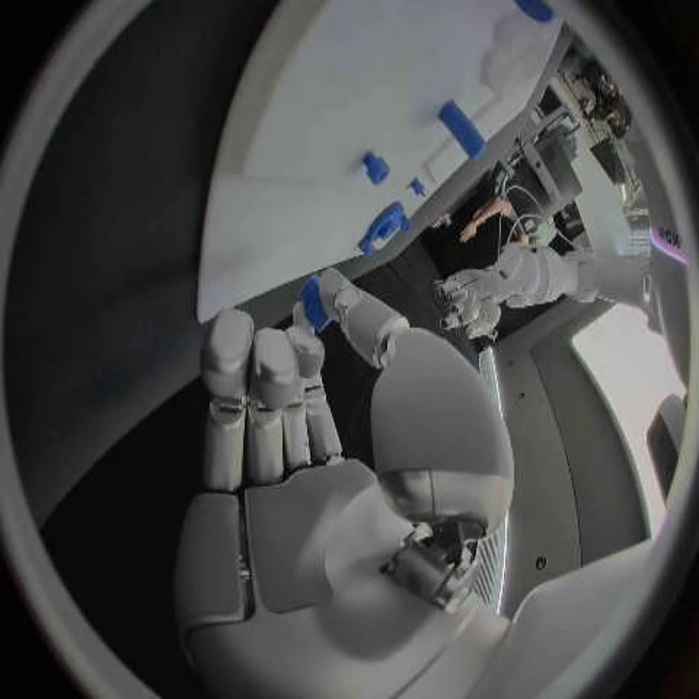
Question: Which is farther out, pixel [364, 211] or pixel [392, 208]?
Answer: pixel [392, 208]

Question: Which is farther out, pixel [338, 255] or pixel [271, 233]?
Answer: pixel [338, 255]

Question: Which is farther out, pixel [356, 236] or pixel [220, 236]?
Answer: pixel [356, 236]

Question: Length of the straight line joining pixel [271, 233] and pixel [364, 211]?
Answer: 120 mm

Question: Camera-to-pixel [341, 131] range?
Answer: 69 mm

